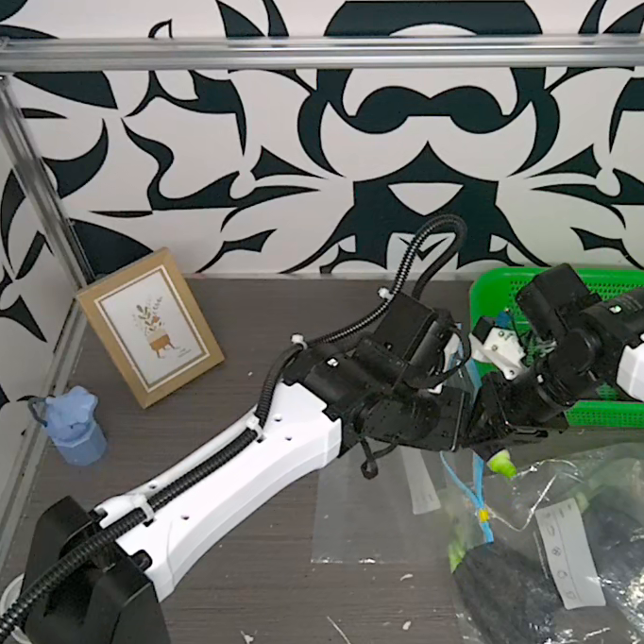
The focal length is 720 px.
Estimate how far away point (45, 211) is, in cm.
112.2
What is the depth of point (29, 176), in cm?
108.5
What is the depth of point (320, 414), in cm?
54.1
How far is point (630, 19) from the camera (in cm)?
93.0
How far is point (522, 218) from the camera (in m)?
1.174
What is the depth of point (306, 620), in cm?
87.2
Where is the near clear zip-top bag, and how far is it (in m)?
(592, 553), 0.846 m
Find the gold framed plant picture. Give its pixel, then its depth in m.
(147, 315), 1.035 m
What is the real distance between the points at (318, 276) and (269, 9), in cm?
45.9
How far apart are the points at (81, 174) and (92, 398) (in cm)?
43.7
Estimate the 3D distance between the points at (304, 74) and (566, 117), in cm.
38.1
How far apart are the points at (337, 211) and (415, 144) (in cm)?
17.7
